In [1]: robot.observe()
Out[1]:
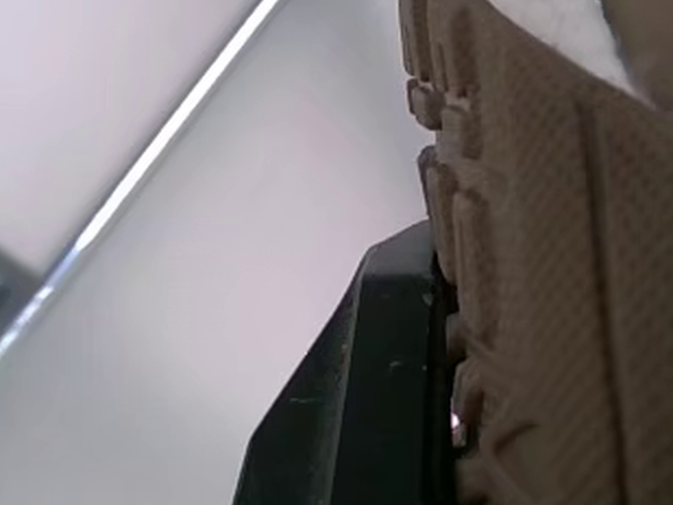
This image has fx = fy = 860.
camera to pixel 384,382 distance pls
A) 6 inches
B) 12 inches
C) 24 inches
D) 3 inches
D
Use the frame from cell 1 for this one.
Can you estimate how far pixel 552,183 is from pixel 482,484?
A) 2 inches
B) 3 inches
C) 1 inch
C
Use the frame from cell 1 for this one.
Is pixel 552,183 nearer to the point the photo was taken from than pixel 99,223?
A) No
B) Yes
B
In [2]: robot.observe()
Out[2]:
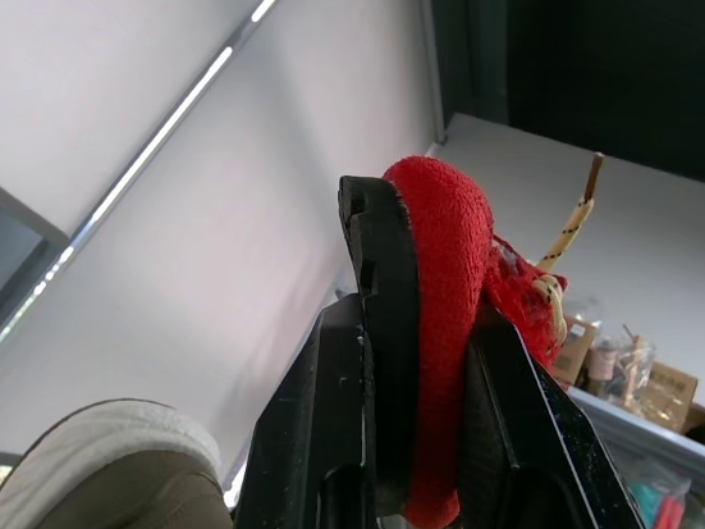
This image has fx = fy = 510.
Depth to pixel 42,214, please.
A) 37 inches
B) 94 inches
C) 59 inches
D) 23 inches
A
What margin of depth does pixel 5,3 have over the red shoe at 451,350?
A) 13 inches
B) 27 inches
B
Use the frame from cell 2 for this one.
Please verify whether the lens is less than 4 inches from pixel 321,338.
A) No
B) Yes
B
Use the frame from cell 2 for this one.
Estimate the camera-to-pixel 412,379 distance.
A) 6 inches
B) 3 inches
B
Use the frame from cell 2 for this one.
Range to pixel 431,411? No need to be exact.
3 inches.
